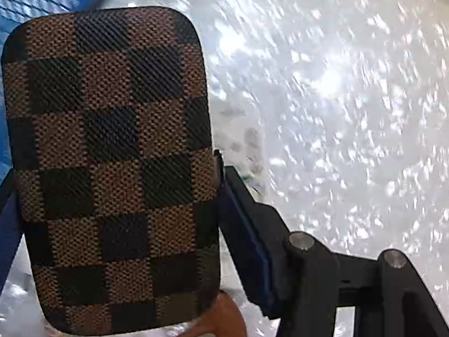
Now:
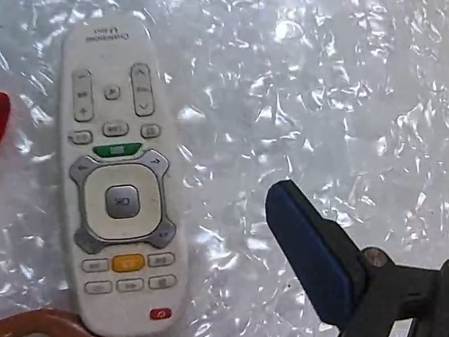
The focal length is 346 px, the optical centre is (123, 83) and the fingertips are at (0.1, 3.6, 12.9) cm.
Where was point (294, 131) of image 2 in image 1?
[335, 174]
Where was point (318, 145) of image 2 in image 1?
[349, 185]
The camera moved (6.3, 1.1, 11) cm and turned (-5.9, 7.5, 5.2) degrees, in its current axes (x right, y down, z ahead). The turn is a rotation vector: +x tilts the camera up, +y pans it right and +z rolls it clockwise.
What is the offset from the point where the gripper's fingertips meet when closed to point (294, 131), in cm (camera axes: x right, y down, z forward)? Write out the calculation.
In image 1: (335, 174)
Lens distortion: too large to triangulate
Depth by eye ~ 15.9 cm
Right of the camera ~ 8.7 cm
Down from the camera ~ 2.4 cm
From the fingertips = (right, down, depth) - fingertips = (8.7, 2.4, 15.9) - (0.1, 3.6, 12.9) = (8.6, -1.2, 3.0) cm
Is that point where the fingertips would close? no
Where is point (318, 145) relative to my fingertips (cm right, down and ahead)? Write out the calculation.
In image 1: (349, 185)
Lens distortion: too large to triangulate
Depth by eye ~ 15.6 cm
Right of the camera ~ 10.1 cm
Down from the camera ~ 3.2 cm
From the fingertips = (right, down, depth) - fingertips = (10.1, 3.2, 15.6) - (0.1, 3.6, 12.9) = (10.0, -0.4, 2.7) cm
Is that point where the fingertips would close? no
